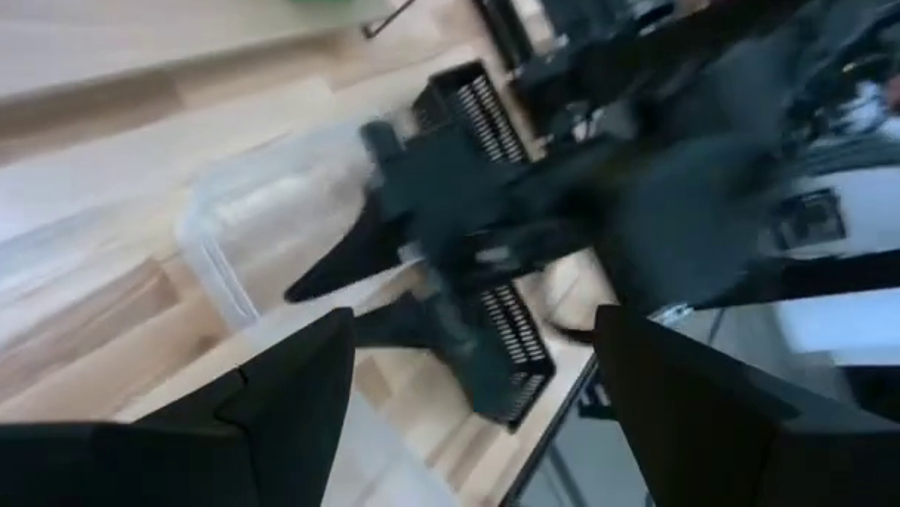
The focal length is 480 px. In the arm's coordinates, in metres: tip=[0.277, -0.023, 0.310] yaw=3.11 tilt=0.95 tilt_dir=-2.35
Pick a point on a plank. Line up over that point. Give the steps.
Plank: pixel (68, 30)
Where the gripper would land: (132, 370)
Offset right in the picture ~ -0.080 m
Offset up in the picture ~ 0.212 m
Picture right, in the arm's axes = (cos(yaw), sin(yaw)) = (cos(3.11), sin(3.11)) = (-1.000, 0.032)
Picture up, in the arm's axes = (-sin(yaw), cos(yaw)) = (-0.032, -1.000)
Move = offset right * picture right + offset up * picture up = -0.080 * (-1.000, 0.032) + 0.212 * (-0.032, -1.000) = (0.073, -0.215) m
Target = tip + move = (0.277, -0.023) + (0.073, -0.215) = (0.350, -0.238) m
Distance to move = sqrt(0.073**2 + (-0.215)**2) = 0.227 m
Lined up before the move (within 0.02 m)? 0.227 >= 0.02, so no
